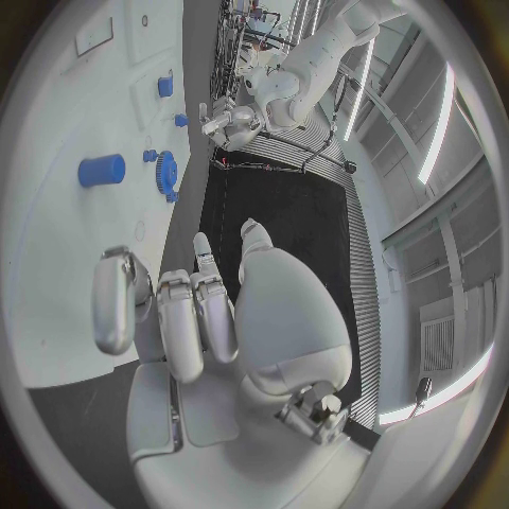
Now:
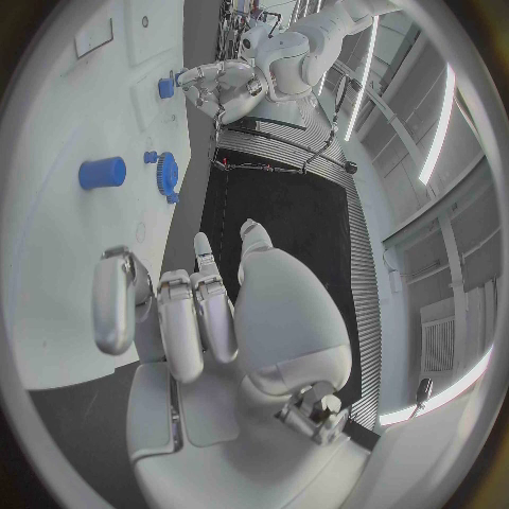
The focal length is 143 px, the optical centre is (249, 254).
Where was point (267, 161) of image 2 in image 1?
[267, 161]
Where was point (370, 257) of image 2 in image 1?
[369, 256]
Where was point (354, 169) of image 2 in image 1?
[353, 168]
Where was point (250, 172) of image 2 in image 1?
[250, 171]
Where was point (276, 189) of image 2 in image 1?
[275, 188]
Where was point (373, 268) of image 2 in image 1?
[372, 268]
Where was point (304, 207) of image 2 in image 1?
[304, 206]
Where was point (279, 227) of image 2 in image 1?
[278, 227]
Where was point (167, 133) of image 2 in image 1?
[166, 131]
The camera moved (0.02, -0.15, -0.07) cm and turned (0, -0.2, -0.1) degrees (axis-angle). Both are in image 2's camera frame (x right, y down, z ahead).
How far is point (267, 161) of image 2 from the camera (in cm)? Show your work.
Same point in image 1: (267, 161)
Lens distortion: too large to triangulate
Estimated depth ≈ 118.4 cm
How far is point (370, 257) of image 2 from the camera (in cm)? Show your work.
Same point in image 1: (369, 256)
Lens distortion: too large to triangulate
Estimated depth ≈ 149.3 cm
